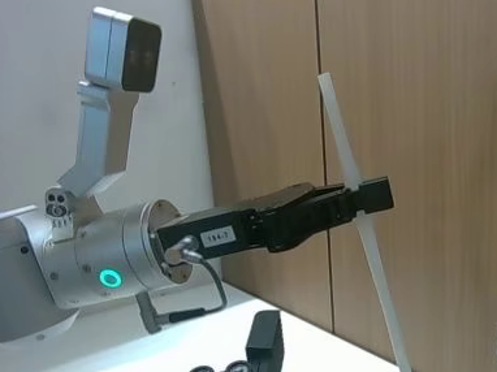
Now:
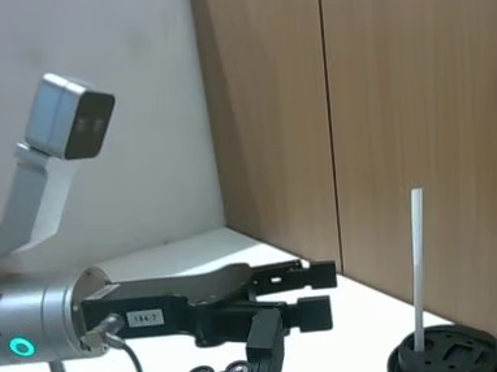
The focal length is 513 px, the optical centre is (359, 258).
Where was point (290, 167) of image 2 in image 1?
hidden
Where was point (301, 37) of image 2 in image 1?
[301, 109]
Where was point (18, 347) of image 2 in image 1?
moved
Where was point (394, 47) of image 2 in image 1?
[387, 124]
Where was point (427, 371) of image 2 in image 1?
out of view
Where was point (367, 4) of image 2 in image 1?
[363, 85]
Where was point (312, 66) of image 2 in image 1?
[311, 136]
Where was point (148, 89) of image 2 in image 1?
[155, 148]
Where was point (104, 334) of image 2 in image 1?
moved
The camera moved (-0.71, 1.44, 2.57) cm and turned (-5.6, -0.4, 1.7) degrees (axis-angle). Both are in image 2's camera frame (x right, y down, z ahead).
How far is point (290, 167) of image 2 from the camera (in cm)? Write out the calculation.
In image 1: hidden, so can't triangulate
Depth by eye ≈ 77.2 cm
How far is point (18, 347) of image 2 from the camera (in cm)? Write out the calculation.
In image 1: it moved, so can't triangulate
Depth by eye ≈ 29.8 cm
